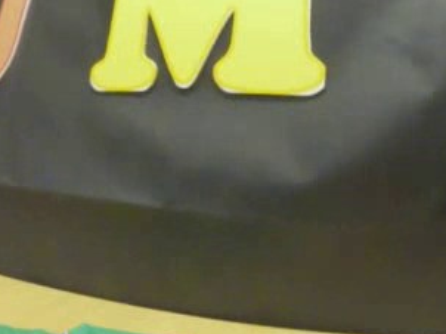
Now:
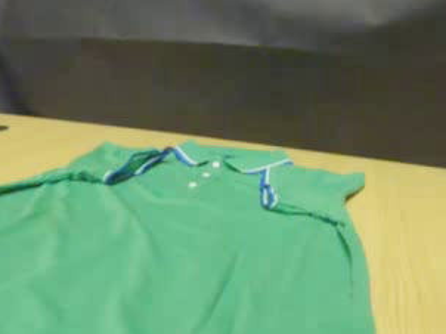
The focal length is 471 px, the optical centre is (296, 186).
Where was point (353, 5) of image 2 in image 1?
[273, 153]
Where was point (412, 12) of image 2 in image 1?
[348, 162]
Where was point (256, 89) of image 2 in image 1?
[163, 253]
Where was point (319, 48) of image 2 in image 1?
[232, 207]
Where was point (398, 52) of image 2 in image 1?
[331, 210]
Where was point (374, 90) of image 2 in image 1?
[304, 256]
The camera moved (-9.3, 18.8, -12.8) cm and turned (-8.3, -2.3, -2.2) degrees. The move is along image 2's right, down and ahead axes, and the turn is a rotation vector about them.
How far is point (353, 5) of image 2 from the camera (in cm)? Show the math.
In image 1: (273, 153)
Lens distortion: too large to triangulate
Depth ~ 68.1 cm
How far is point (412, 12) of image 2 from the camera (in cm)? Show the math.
In image 1: (348, 162)
Lens distortion: too large to triangulate
Depth ~ 66.0 cm
